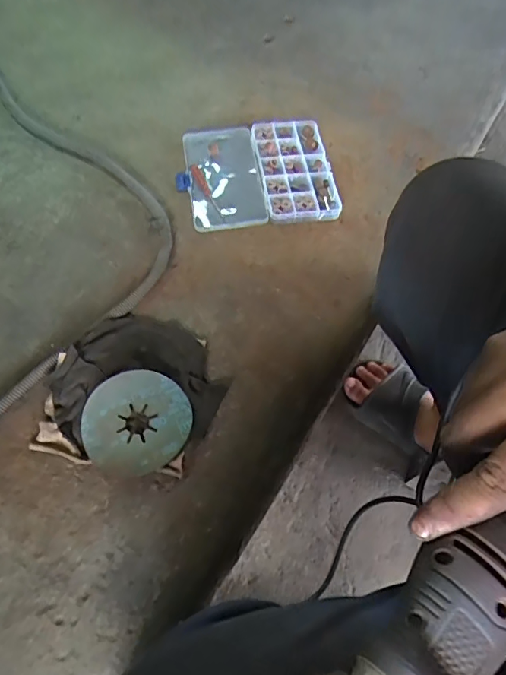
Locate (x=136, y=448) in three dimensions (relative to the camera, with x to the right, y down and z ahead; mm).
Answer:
(-118, 113, 485)

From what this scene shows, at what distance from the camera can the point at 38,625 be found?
41.7 centimetres

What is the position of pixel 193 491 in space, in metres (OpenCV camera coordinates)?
(-0.059, 0.152, 0.475)

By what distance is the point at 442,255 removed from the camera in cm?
42.0

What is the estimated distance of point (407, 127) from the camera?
2.300 feet

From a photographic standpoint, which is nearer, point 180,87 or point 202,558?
point 202,558

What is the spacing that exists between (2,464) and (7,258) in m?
0.254

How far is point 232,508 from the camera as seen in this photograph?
482 millimetres

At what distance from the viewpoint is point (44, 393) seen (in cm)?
50.7

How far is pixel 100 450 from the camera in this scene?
0.482m

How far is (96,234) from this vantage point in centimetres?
61.4

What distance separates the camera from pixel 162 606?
43.1 cm

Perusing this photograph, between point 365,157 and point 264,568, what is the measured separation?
24.59 inches

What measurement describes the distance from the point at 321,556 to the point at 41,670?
1.253 feet

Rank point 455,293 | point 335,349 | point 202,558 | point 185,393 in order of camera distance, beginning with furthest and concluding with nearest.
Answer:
1. point 335,349
2. point 185,393
3. point 202,558
4. point 455,293

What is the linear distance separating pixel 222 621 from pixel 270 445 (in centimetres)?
21.6

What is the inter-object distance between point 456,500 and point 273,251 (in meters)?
0.457

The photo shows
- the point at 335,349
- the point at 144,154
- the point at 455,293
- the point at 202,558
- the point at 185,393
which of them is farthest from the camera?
the point at 144,154

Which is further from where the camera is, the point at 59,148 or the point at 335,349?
the point at 59,148

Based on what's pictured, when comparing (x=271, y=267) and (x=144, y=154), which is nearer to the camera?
(x=271, y=267)

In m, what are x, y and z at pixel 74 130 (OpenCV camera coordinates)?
(-0.261, -0.302, 0.700)

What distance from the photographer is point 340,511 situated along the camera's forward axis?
0.702m

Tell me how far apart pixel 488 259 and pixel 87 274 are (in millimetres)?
440
